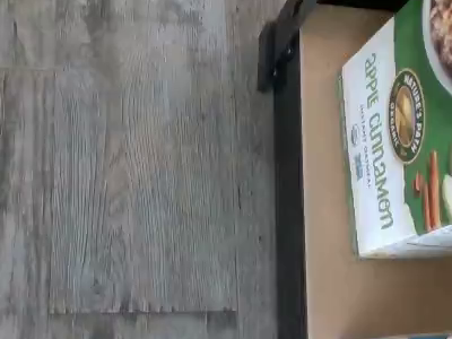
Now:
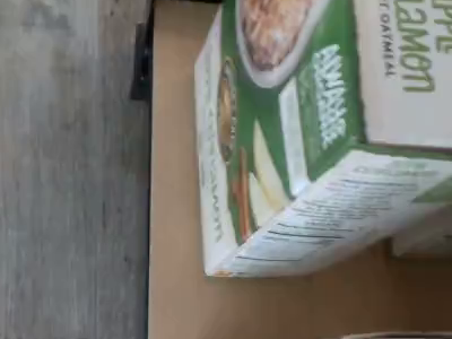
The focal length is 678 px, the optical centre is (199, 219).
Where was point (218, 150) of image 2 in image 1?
[390, 149]
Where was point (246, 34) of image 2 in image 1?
[443, 54]
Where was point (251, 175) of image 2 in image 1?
[447, 177]
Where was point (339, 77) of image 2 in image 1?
out of view
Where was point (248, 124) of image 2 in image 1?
[443, 133]
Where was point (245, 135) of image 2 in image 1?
[439, 141]
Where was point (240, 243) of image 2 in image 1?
[421, 233]
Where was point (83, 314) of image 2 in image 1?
[225, 287]
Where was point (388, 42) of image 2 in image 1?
out of view
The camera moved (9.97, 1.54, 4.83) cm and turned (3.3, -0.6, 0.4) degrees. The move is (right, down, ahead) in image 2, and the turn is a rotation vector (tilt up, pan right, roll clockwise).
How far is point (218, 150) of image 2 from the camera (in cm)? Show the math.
Same point in image 1: (390, 149)
Lens distortion: small
Corrected for the turn = (390, 149) rotated by (-3.3, 0.6, -0.4) degrees = (396, 187)
Shift in x = 396 - 218 = 178 px
Pixels from centre = 396 - 199 = 197 px
Depth = (focal length * move right - pixels from centre * move ahead) / shift = (678 * 9.97 - 197 * 4.83) / 178 = (6759.66 - 951.51) / 178 = 5808.15 / 178 = 32.6 cm
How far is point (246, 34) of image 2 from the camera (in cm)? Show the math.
Same point in image 1: (443, 54)
Lens distortion: small
Corrected for the turn = (443, 54) rotated by (-3.3, 0.6, -0.4) degrees = (447, 93)
Shift in x = 447 - 246 = 201 px
Pixels from centre = 447 - 199 = 248 px
Depth = (focal length * move right - pixels from centre * move ahead) / shift = (678 * 9.97 - 248 * 4.83) / 201 = (6759.66 - 1197.84) / 201 = 5561.82 / 201 = 27.7 cm
